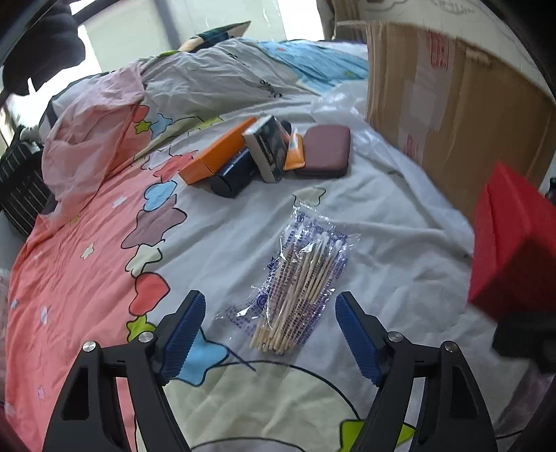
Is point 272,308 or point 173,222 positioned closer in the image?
point 272,308

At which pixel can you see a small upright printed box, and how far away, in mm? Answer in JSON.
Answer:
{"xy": [267, 149], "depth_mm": 200}

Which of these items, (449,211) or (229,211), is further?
(229,211)

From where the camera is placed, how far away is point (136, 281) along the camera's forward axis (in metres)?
0.184

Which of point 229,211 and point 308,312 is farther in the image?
point 229,211

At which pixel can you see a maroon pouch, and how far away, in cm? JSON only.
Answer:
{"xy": [325, 151], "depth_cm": 22.3}

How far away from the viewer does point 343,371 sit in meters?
0.114

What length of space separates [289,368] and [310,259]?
0.082m

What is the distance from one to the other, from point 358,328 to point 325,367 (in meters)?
0.056

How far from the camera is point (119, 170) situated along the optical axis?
36.0cm

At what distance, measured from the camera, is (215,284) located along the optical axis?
0.166 meters

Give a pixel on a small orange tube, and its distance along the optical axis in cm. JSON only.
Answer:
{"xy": [295, 156], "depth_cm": 22.0}

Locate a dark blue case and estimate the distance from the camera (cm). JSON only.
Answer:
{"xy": [232, 174], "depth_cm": 21.0}

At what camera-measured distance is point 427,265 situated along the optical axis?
0.453 ft

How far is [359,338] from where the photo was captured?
8.0 centimetres

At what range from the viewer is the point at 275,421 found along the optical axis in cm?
10.1

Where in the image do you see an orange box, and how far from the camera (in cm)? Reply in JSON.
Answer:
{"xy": [219, 156], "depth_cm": 21.2}

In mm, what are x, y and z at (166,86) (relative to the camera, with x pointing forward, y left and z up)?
(353, 236, 345)

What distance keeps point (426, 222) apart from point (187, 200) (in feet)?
0.847

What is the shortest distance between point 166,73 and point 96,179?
29.7 cm

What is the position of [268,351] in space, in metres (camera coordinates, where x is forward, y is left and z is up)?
(0.132, 0.001, -0.077)

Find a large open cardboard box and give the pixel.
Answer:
(451, 104)

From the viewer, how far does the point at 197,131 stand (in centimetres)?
34.1
